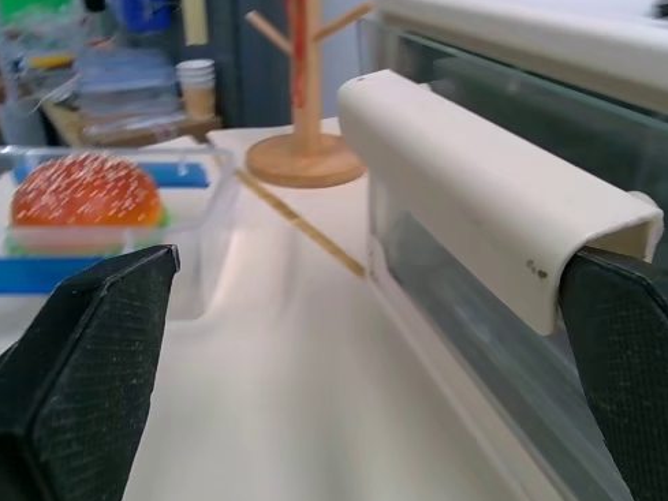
**How far from the camera would you say point (604,38) is?**
Relative to the camera, point (604,38) sits at a depth of 5.5 in.

**Estimate how far from the lens point (379,477) is.**
Point (379,477) lies at roughly 9.5 in from the camera.

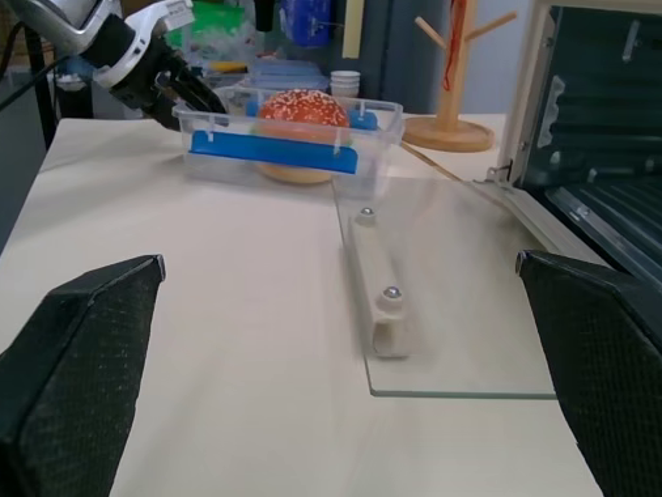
**How far from the camera would you say point (618,393) is?**
Relative to the camera, point (618,393) sits at a depth of 2.9 in.

**Estimate how far from the lens point (440,289) is.**
Point (440,289) lies at roughly 13.3 in from the camera.

